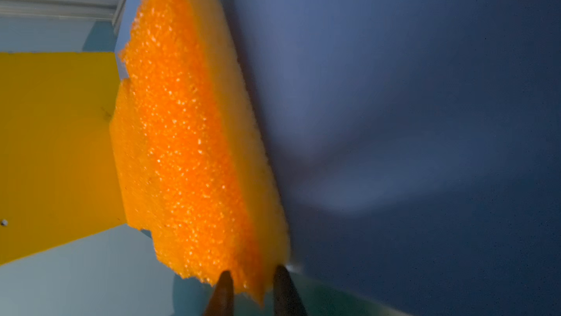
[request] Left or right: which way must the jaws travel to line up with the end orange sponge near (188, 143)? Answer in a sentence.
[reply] Compared with the jaws, the end orange sponge near (188, 143) is off to the left.
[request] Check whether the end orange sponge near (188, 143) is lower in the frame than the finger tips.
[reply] No.
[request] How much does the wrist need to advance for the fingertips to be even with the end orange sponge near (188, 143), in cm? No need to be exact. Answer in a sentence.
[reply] Only counting the approach direction, the end orange sponge near (188, 143) is forward of the fingertip plane by 3 cm.
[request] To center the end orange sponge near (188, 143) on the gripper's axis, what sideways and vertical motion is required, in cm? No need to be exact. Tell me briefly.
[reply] Move 2 cm to the left and 4 cm up.
